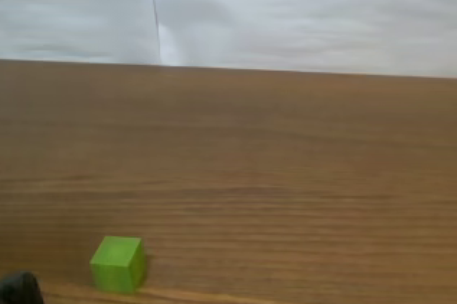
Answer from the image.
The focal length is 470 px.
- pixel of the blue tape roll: No blue tape roll visible
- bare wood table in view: True
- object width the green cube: 37 mm
